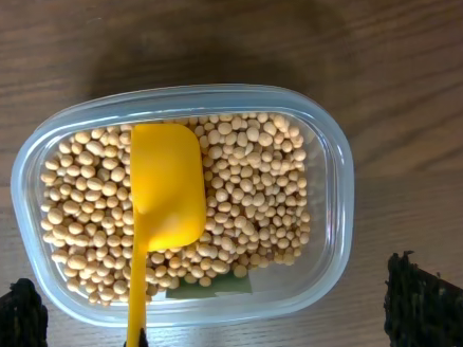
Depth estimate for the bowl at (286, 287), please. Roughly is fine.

18 centimetres, roughly.

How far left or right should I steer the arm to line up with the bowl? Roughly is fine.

About 4 centimetres to the right, I think.

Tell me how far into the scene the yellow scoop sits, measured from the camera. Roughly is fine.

Depth: 16 centimetres.

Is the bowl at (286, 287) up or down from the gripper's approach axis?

The gripper should go down.

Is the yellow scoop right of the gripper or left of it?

Hmm, left.

